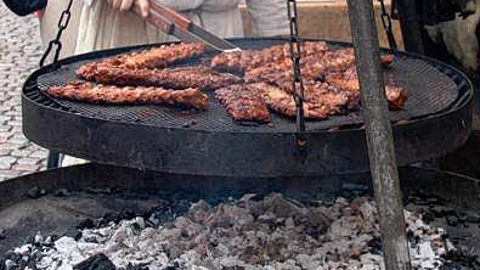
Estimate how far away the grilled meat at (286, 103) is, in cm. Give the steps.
Endpoints: (250, 91), (348, 93)
True span ≈ 24.3 cm
Span in the image = sqrt((348 - 250)^2 + (93 - 91)^2) = 98 px
Focal length ≈ 1180 px
Depth = focal length * true span / span in the image = 1180 * 24.3 / 98 = 292.6 cm
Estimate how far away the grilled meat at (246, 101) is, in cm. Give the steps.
Endpoints: (228, 86), (263, 123)
True span ≈ 12.5 cm
Span in the image = sqrt((263 - 228)^2 + (123 - 86)^2) = 51 px
Depth = focal length * true span / span in the image = 1180 * 12.5 / 51 = 289.2 cm
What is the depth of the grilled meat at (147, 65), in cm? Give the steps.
Endpoints: (78, 79), (204, 49)
True span ≈ 37.7 cm
Span in the image = sqrt((204 - 78)^2 + (79 - 49)^2) = 130 px
Depth = focal length * true span / span in the image = 1180 * 37.7 / 130 = 342.2 cm
